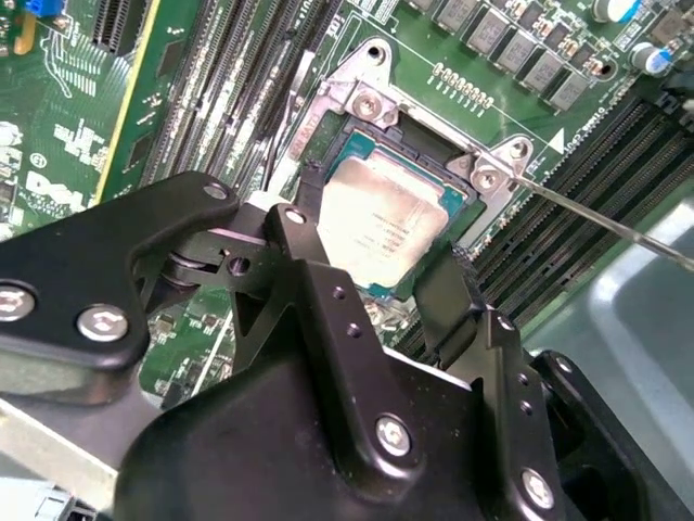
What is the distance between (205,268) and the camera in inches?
3.95

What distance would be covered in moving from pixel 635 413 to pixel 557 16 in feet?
0.40

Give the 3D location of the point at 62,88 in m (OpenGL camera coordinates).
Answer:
(-0.089, 0.053, -0.134)

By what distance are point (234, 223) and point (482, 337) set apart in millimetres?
68

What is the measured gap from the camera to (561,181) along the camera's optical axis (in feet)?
0.48

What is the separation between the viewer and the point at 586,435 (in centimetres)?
9.4

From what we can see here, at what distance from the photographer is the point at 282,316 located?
0.09 meters

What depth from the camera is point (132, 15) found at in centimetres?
11.6

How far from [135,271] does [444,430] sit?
6.1cm

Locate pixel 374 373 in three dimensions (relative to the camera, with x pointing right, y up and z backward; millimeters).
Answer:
(5, -19, -71)

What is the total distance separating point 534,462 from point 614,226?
0.06 m

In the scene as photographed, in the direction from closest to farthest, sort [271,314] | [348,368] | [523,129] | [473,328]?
[348,368] < [271,314] < [473,328] < [523,129]

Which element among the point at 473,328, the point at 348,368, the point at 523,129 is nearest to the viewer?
the point at 348,368

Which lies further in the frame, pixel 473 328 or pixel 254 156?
pixel 254 156

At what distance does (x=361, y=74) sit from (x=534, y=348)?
0.435 feet

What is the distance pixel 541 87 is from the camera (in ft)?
0.41

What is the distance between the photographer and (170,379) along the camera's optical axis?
20.9 cm

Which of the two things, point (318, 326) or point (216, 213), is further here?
point (216, 213)

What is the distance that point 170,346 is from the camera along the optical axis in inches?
7.75

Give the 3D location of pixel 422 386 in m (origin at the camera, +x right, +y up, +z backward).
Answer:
(0.015, -0.025, -0.084)

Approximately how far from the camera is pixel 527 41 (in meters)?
0.12

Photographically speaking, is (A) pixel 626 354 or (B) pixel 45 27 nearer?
(B) pixel 45 27

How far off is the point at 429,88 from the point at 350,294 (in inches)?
3.07
